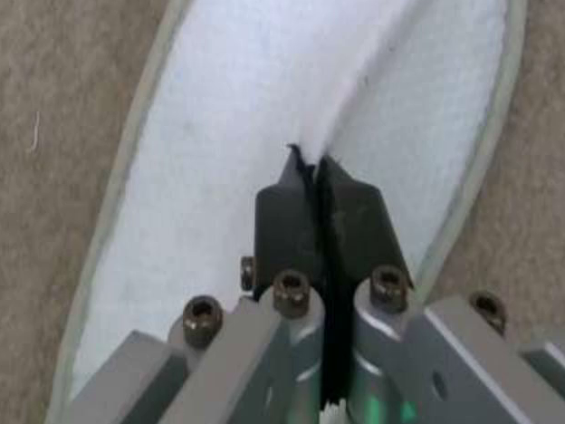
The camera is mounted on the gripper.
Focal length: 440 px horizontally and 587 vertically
point (370,32) distance from lens (inches) ... 6.0
point (452,283) observed depth (inches) ... 6.1
the white slipper at (342,33) z-depth (inches) ... 6.2
farther one between point (45,132) and point (302,30) ... point (45,132)
